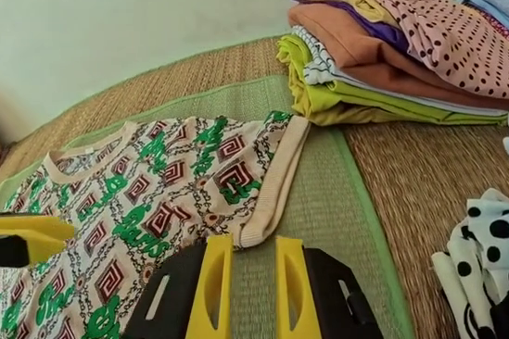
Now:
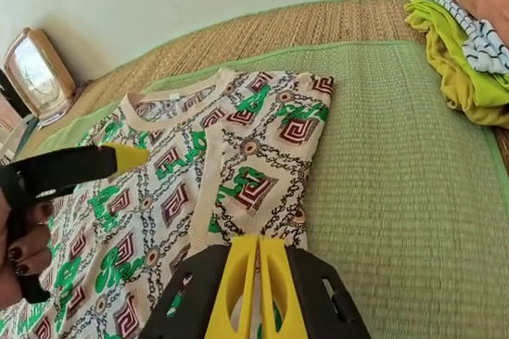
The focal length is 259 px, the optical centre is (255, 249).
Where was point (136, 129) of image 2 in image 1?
[59, 182]
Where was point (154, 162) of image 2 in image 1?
[75, 208]
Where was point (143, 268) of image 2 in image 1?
[74, 293]
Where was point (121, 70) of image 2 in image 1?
[42, 131]
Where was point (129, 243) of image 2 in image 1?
[60, 277]
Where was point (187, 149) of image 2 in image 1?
[102, 193]
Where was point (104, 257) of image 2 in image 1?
[41, 295]
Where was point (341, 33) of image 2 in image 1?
[224, 78]
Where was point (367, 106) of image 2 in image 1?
[238, 135]
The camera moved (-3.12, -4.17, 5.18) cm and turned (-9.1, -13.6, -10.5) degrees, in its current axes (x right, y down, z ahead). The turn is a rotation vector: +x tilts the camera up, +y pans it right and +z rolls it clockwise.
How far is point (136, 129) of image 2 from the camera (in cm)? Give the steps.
Match in image 1: (59, 182)
Lens distortion: too large to triangulate
Depth by eye ≈ 34.9 cm
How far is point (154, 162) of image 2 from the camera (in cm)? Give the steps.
Match in image 1: (75, 208)
Lens distortion: too large to triangulate
Depth by eye ≈ 29.7 cm
